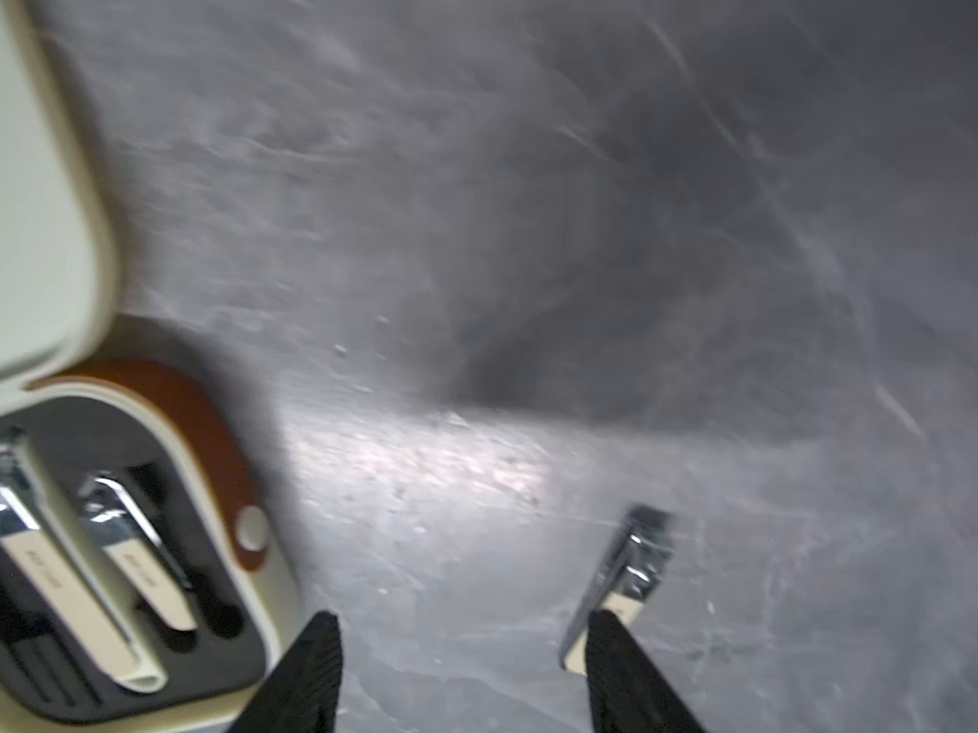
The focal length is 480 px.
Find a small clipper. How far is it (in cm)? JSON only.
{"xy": [115, 517], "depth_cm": 13.3}
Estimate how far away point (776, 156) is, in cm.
11.8
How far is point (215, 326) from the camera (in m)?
0.133
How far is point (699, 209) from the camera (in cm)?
12.2
